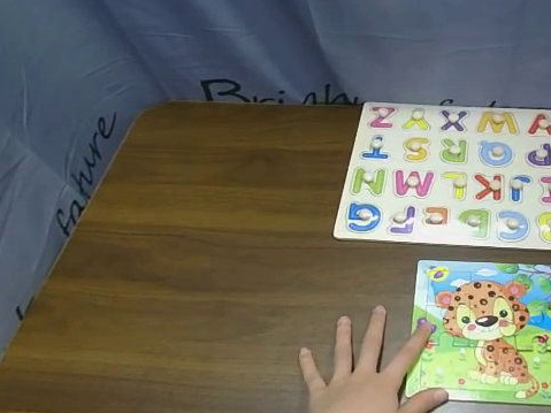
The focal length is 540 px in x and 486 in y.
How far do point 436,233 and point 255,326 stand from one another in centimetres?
20.4

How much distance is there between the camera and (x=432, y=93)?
651 mm

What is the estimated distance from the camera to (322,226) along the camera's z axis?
59.6cm

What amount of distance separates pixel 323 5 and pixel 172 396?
0.430m

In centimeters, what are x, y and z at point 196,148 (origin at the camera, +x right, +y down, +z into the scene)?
(-9.0, -7.9, 71.5)

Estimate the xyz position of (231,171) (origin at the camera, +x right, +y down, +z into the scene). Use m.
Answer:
(-0.047, -0.046, 0.680)

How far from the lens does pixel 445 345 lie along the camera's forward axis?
47.8 cm

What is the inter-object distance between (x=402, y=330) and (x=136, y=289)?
0.273 m

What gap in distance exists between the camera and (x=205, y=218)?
0.648m

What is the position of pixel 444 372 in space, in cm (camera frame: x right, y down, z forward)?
(14.7, 16.5, 46.5)

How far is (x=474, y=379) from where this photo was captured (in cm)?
45.1

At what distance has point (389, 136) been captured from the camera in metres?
0.645

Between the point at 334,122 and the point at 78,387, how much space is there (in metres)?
0.401

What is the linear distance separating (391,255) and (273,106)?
0.292 meters

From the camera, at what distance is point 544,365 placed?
43.9 cm

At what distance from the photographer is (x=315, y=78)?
0.688 metres

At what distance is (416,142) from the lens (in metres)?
0.629
